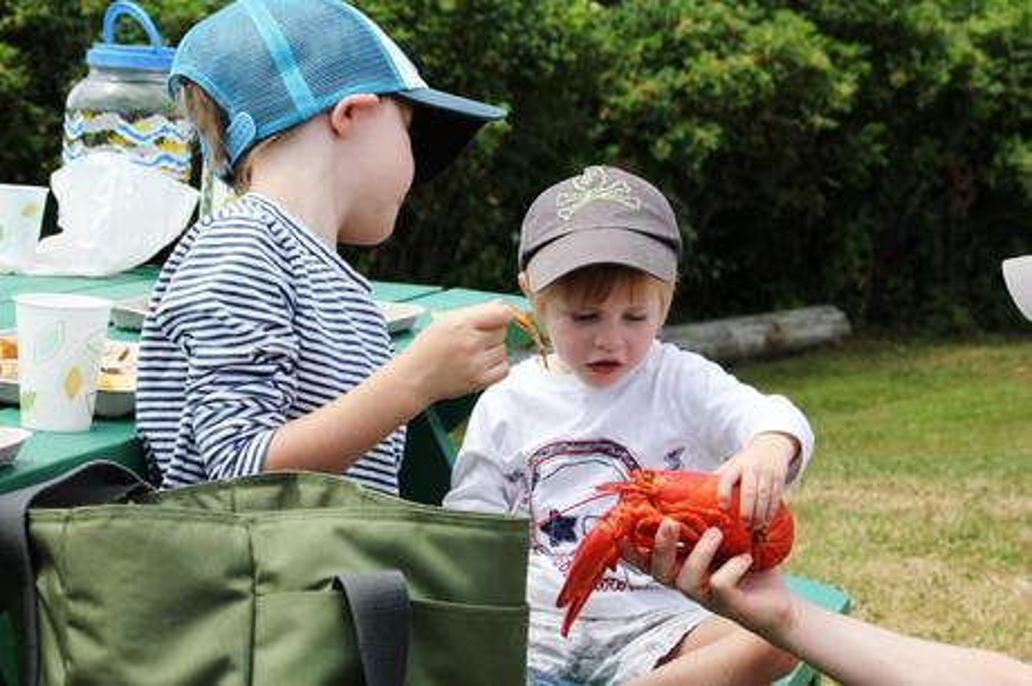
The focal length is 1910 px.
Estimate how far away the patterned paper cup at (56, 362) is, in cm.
262.3
